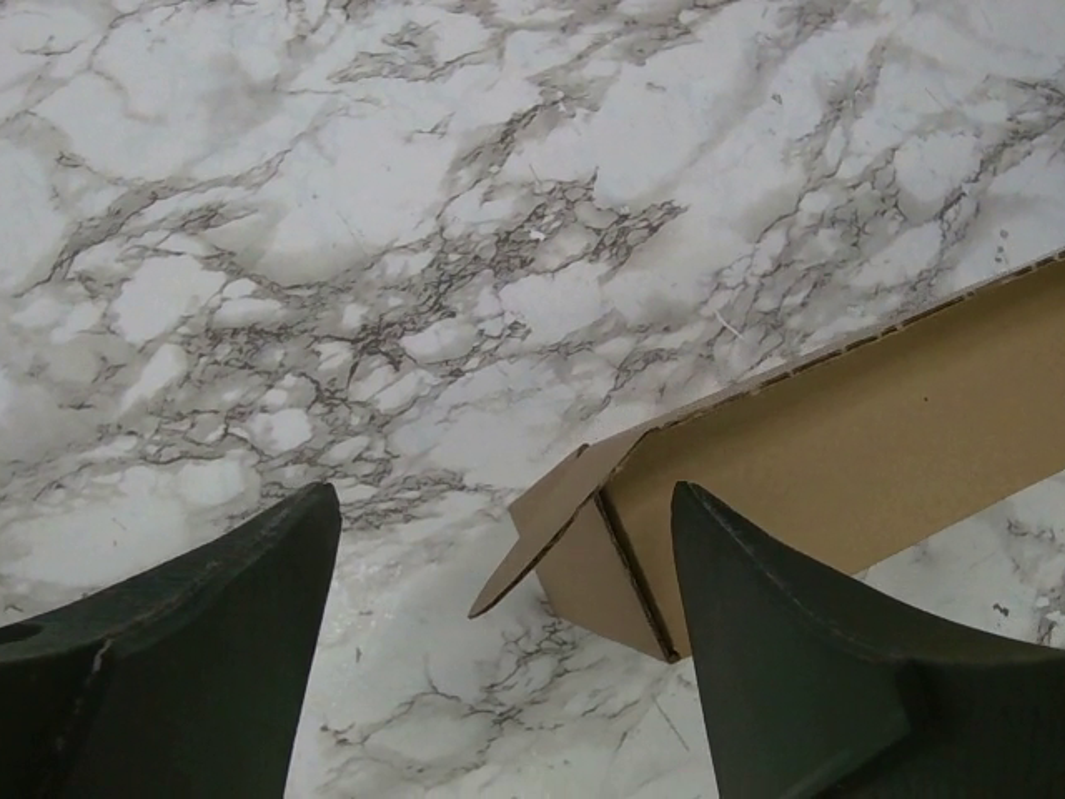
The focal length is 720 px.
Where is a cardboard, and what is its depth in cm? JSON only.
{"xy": [891, 433], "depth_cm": 20.8}
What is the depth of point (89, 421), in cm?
35.5
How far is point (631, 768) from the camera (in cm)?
34.8
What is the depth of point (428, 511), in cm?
36.5
